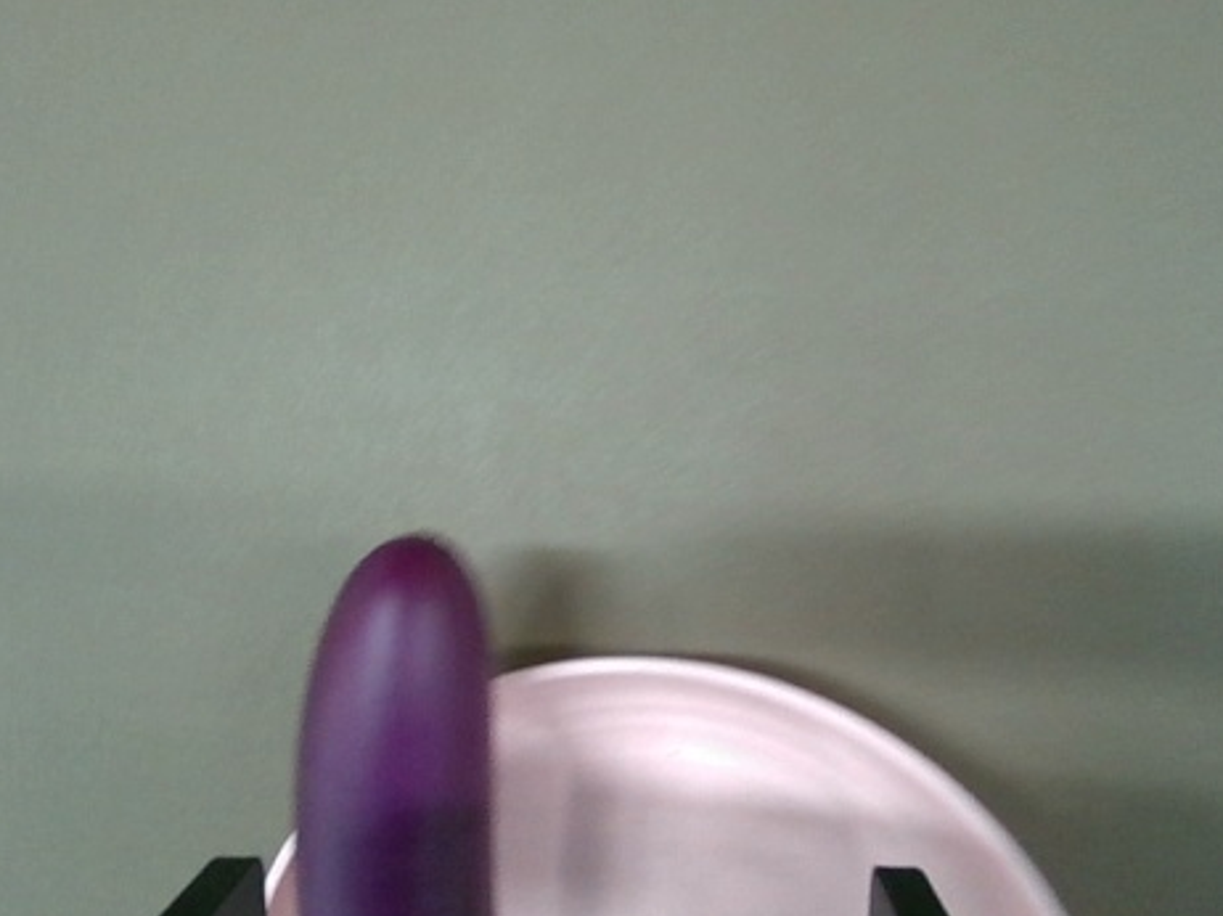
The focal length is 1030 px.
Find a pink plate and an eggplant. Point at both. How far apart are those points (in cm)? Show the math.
Pink plate: at (705, 872), depth ≈ 24.1 cm
Eggplant: at (406, 845), depth ≈ 18.9 cm
Offset in the image plane ≈ 6.3 cm
Depth offset = 24.1 - 18.9 = 5.2 cm
Straight-line distance = √(offset in the image plane² + depth offset²) = √(6.3² + 5.2²) = 8.2 cm
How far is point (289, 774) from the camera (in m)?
0.27
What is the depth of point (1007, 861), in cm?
20.8
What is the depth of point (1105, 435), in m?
0.23
